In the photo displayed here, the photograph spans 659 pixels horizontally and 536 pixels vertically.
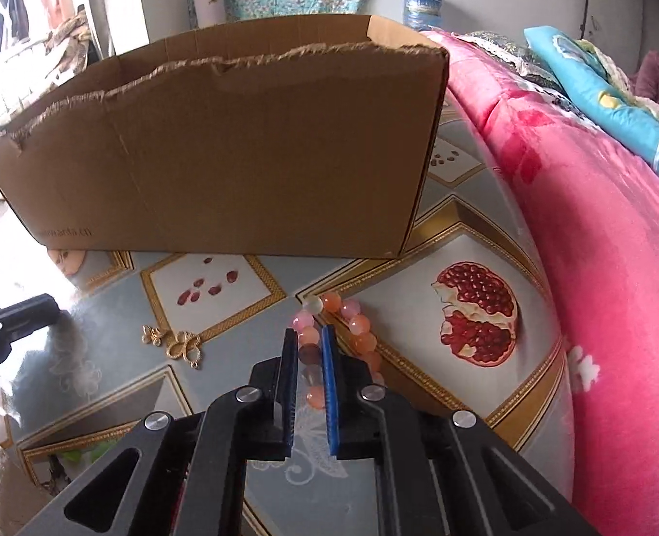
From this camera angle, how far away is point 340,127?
0.103m

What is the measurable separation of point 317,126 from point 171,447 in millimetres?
115

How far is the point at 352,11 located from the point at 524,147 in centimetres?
190.5

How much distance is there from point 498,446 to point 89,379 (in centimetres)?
18.1

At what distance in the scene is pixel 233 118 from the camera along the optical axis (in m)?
0.099

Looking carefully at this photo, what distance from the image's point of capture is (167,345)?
0.131m

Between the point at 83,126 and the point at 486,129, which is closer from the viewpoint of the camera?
the point at 83,126

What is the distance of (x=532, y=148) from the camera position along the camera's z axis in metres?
0.242

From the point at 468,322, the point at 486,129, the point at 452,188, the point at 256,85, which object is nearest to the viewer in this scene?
the point at 256,85

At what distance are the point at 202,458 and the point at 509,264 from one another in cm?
18.2

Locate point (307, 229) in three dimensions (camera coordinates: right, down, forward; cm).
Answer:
(-1.1, -1.9, 14.8)

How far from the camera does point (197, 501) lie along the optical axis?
41 millimetres

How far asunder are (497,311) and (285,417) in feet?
0.404

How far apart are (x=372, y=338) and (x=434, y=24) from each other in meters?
2.009

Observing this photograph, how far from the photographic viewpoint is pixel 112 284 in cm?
15.2

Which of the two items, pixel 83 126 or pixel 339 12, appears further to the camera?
pixel 339 12

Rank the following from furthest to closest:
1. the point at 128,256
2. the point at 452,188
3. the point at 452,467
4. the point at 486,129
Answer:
the point at 486,129, the point at 452,188, the point at 128,256, the point at 452,467

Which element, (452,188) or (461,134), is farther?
(461,134)

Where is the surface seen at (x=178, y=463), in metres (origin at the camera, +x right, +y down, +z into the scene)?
(-0.039, 0.053, 0.060)

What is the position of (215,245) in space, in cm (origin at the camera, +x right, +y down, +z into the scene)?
(-6.5, -1.3, 16.1)

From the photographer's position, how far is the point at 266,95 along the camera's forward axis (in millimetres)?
92

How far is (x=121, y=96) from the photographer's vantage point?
8.3cm

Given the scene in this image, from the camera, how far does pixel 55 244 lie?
16.4 centimetres
